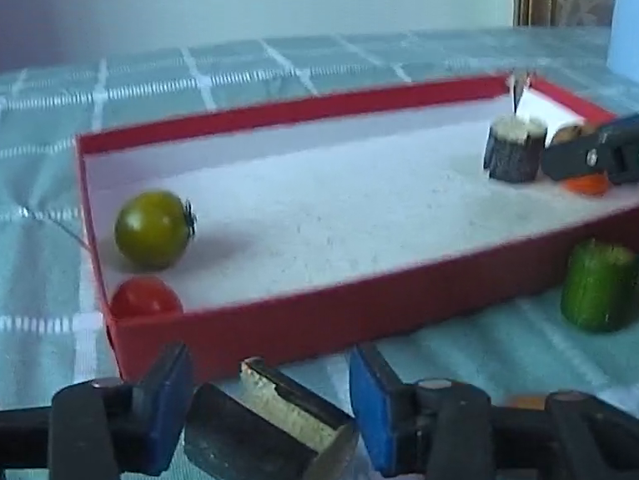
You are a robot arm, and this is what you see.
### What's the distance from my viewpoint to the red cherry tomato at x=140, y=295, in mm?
220

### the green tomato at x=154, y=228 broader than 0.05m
no

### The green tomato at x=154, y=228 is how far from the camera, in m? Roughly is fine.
0.26

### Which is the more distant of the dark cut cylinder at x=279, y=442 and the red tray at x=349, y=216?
red tray

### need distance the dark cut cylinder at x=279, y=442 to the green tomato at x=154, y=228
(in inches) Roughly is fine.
6

